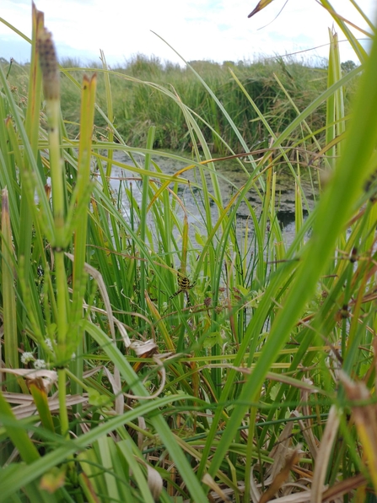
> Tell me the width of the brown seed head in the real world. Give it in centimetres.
About 1 cm across.
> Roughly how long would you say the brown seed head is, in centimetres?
Approximately 4 cm.
